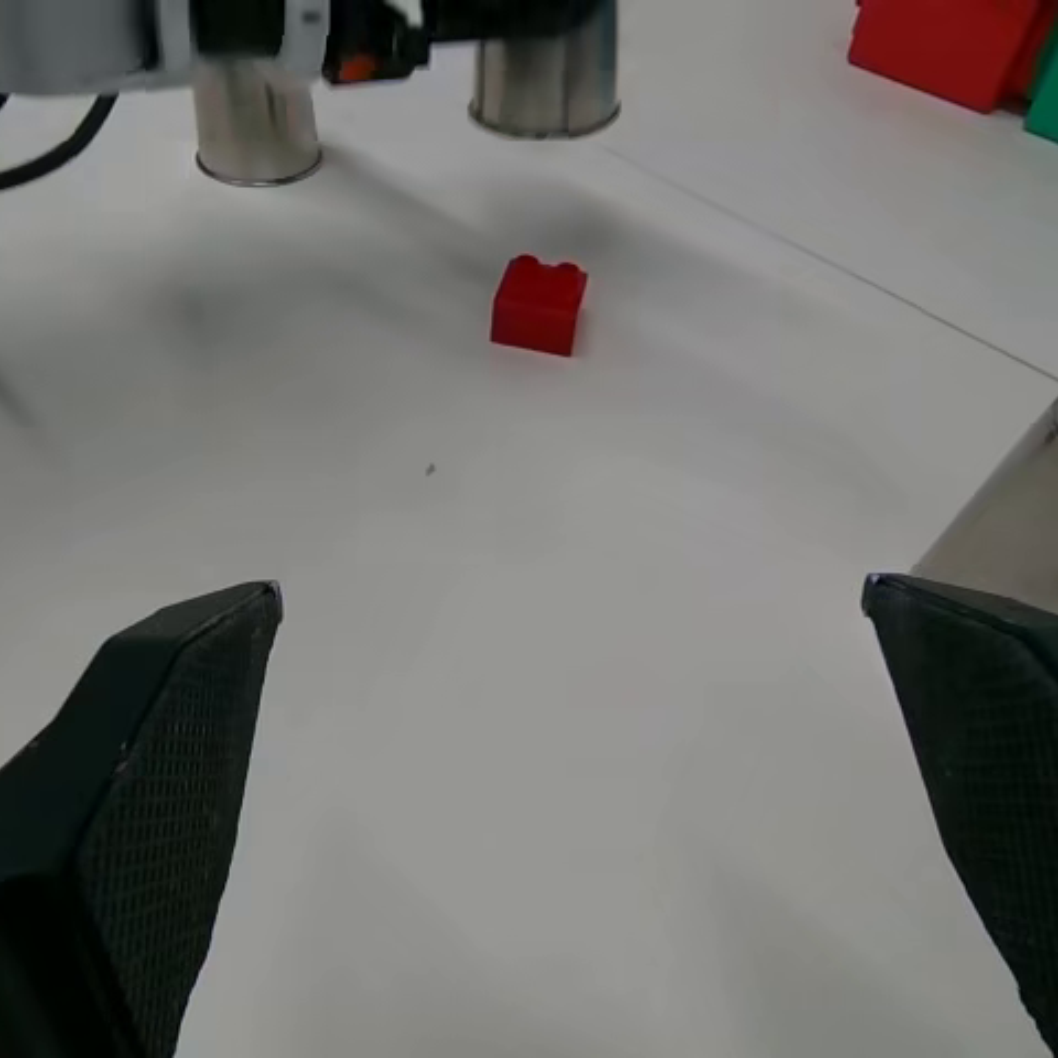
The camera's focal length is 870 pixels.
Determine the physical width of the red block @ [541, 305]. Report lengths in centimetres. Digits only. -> 3.0
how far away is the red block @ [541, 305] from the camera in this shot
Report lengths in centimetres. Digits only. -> 31.4
